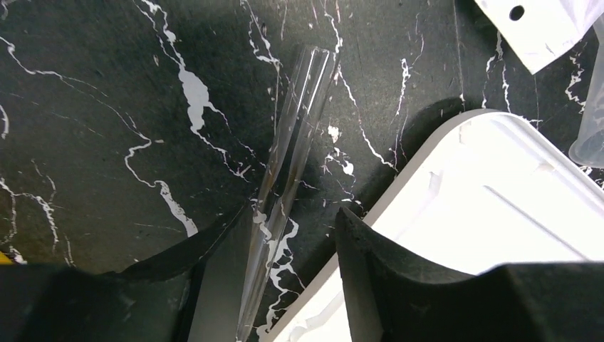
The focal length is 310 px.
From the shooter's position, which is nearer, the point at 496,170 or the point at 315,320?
the point at 496,170

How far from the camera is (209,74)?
0.450 feet

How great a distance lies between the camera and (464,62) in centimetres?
15.1

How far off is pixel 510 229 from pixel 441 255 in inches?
1.82

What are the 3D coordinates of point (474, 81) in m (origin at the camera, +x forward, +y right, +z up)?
(0.155, 0.091, 0.047)

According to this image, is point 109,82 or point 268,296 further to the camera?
point 268,296

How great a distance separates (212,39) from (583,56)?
18.7 centimetres

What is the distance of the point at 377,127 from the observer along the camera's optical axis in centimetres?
15.8

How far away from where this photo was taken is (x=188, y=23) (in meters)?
0.13

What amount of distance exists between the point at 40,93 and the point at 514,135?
0.737 ft

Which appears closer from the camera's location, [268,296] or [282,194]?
[282,194]

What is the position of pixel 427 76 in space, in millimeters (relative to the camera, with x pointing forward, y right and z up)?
(151, 65, 48)

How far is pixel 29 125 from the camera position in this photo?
0.444 feet

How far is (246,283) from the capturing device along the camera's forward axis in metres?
0.19

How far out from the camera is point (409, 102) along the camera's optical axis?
0.15 m

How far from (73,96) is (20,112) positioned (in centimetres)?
2.4

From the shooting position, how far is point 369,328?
3.10 inches

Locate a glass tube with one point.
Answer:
[288,157]
